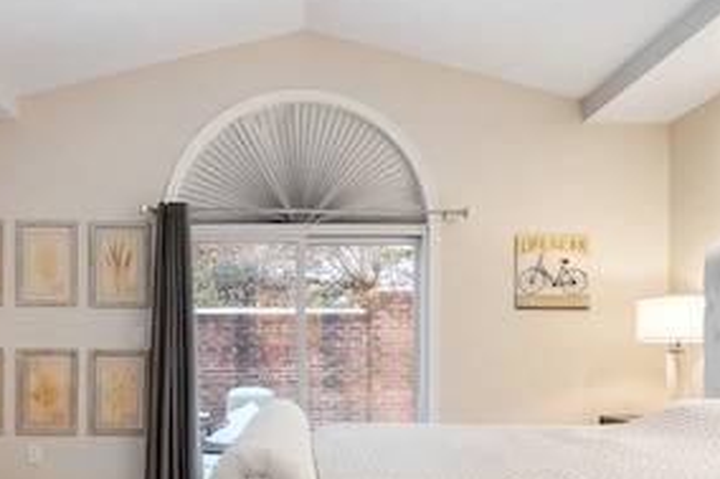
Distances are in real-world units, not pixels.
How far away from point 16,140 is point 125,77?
0.76 meters

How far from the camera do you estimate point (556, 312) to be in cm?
423

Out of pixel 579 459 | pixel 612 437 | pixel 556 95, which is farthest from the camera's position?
pixel 556 95

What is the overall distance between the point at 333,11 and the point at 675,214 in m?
2.33

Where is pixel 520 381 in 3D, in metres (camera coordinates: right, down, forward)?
(0.96, 0.88, 4.13)

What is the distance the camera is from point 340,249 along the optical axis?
430 centimetres

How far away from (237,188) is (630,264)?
2.43 meters

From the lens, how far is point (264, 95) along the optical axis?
14.1ft

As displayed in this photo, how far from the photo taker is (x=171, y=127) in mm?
4211

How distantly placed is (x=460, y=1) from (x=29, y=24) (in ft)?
7.09

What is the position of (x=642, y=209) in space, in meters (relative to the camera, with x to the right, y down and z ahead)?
(1.68, -0.14, 4.37)

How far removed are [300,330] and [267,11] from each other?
1830 millimetres

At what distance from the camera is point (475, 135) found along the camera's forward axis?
4.39m

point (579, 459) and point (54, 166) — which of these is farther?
point (54, 166)

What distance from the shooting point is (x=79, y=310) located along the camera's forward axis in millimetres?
3955

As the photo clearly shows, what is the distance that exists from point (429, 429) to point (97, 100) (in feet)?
9.78

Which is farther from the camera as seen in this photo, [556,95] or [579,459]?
[556,95]

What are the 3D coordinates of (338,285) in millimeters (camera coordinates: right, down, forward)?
(-150, 309, 4265)

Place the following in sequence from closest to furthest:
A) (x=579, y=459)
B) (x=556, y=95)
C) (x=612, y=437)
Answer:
(x=579, y=459) → (x=612, y=437) → (x=556, y=95)

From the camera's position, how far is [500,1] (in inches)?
144

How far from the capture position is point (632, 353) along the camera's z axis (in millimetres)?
4218

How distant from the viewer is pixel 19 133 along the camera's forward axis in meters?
4.11
